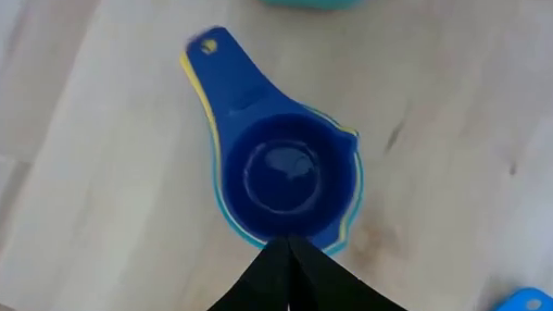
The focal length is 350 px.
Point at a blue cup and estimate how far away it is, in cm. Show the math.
Location: (288, 183)
Edges: (213, 156), (337, 124)
Size in pixels = sqrt((337 - 213)^2 + (156 - 124)^2) = 128 px
Physical size: about 7.1 cm
Distance from the camera = focal length * physical size / size in pixels = 350 * 7.1 / 128 = 19.4 cm
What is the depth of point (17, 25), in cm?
25.8
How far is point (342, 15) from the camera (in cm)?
25.4
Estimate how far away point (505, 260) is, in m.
0.26
